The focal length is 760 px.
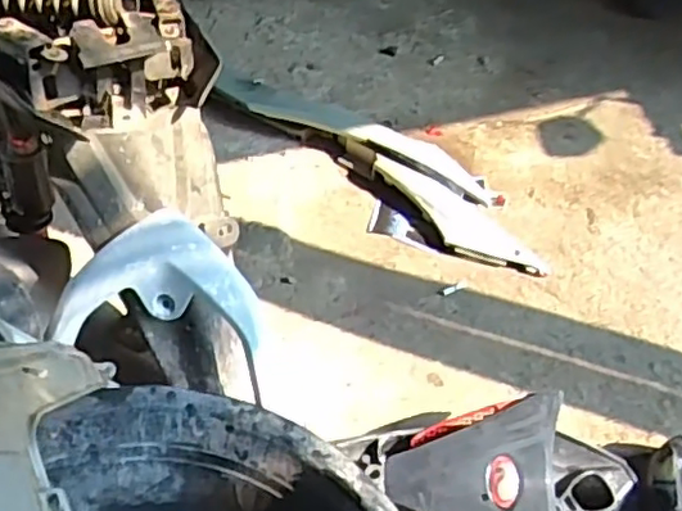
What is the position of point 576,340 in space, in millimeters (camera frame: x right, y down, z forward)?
(322, 117, 1045)

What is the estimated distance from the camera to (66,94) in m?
0.775

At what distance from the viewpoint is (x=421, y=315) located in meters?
1.079

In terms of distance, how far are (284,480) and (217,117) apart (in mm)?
891

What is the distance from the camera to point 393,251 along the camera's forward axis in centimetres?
117.5

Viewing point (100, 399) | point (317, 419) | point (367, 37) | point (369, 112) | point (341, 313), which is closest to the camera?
point (100, 399)

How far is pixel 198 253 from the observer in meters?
0.794

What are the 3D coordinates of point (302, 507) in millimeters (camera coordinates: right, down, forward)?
(-33, 215, 648)

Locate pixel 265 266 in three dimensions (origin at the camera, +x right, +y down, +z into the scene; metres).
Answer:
(-0.114, 0.016, 1.142)

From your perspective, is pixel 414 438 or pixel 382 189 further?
pixel 382 189

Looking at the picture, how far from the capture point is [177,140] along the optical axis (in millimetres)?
824

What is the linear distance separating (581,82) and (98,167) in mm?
1050

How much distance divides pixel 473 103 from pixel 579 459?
2.540 ft

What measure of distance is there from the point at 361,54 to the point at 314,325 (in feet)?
2.419

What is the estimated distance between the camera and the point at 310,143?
136.8cm

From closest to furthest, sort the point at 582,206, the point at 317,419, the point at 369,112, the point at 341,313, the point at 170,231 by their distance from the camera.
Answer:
1. the point at 170,231
2. the point at 317,419
3. the point at 341,313
4. the point at 582,206
5. the point at 369,112

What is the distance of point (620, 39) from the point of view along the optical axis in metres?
1.603

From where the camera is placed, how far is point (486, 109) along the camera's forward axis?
1.448 m

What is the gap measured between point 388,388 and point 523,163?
546mm

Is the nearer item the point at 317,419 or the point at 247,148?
the point at 317,419

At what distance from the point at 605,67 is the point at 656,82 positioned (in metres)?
0.103

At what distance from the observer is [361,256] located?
116.7cm

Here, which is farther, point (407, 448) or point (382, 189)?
point (382, 189)
